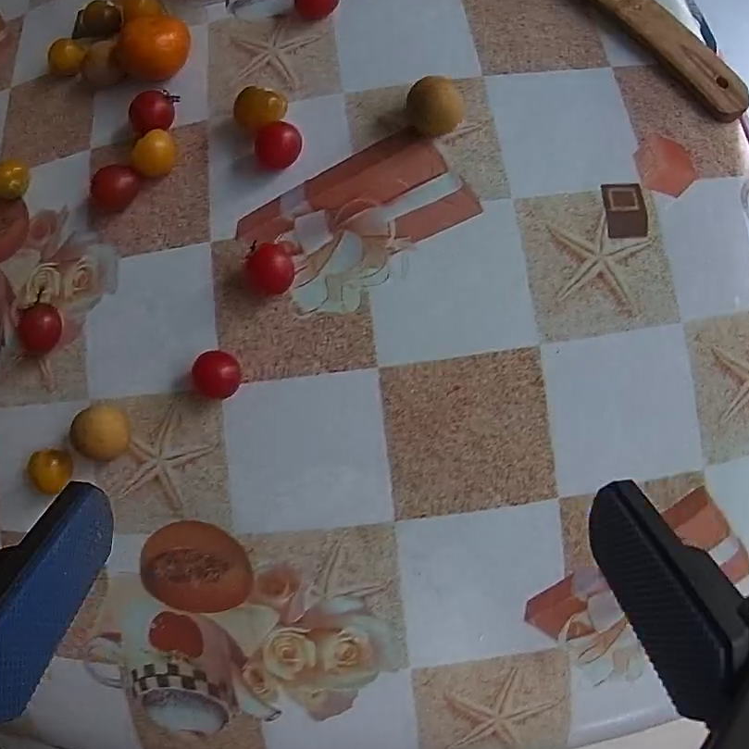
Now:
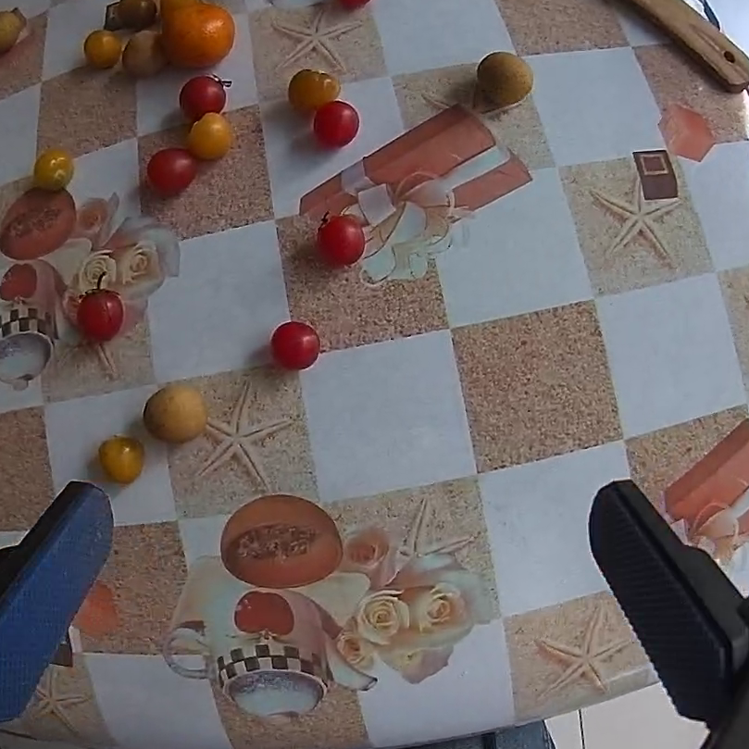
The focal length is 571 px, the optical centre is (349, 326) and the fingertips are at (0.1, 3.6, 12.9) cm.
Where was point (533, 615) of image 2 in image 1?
[443, 669]
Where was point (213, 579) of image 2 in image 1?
[131, 594]
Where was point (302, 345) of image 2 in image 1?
[221, 375]
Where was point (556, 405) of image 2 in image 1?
[486, 457]
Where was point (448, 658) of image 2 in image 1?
[353, 701]
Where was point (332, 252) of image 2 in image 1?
[261, 281]
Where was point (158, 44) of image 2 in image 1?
[113, 56]
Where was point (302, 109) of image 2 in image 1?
[246, 128]
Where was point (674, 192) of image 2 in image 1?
[643, 230]
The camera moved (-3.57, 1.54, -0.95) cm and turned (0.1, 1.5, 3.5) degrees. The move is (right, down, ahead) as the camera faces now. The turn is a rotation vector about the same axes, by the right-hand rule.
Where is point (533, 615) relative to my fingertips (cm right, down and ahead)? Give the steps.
Same point in image 1: (443, 669)
Lens distortion: too large to triangulate
Estimated depth ≈ 20.9 cm
Right of the camera ≈ 7.8 cm
Down from the camera ≈ 12.2 cm
Offset = (right, down, depth) - fingertips = (7.8, 12.2, 20.9) - (0.1, 3.6, 12.9) = (7.7, 8.6, 8.0) cm
Between the fingers? no
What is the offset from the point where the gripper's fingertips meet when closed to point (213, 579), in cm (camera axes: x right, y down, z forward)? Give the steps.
Same point in image 1: (131, 594)
Lens distortion: too large to triangulate
Estimated depth ≈ 22.8 cm
Right of the camera ≈ -6.0 cm
Down from the camera ≈ 11.1 cm
Offset = (right, down, depth) - fingertips = (-6.0, 11.1, 22.8) - (0.1, 3.6, 12.9) = (-6.1, 7.5, 9.9) cm
Between the fingers? no
